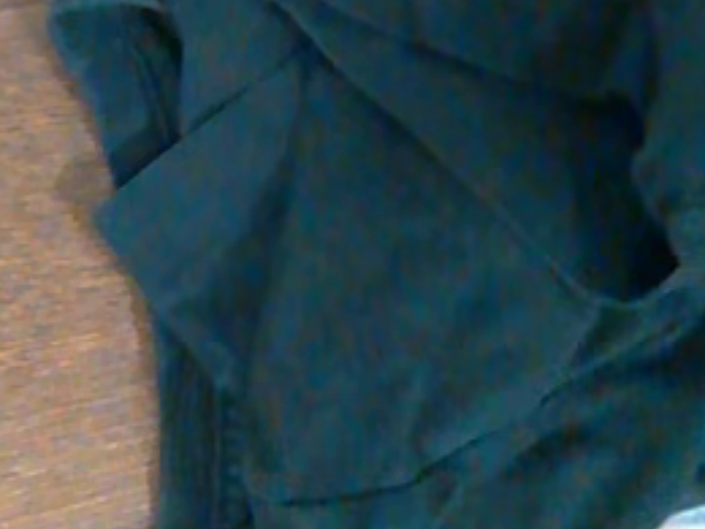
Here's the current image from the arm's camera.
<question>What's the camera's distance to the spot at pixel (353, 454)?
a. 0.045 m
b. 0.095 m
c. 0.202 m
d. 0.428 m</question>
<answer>c.</answer>
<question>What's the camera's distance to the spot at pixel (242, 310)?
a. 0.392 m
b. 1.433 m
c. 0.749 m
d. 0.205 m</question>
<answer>d.</answer>
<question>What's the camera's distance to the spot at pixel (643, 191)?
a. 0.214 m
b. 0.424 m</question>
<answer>a.</answer>
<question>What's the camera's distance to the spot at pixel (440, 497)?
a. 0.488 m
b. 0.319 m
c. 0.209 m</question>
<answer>c.</answer>
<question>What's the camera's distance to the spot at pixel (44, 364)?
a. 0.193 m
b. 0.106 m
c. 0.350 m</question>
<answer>a.</answer>
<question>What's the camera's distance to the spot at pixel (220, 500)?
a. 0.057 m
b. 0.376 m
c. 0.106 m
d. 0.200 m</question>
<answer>d.</answer>
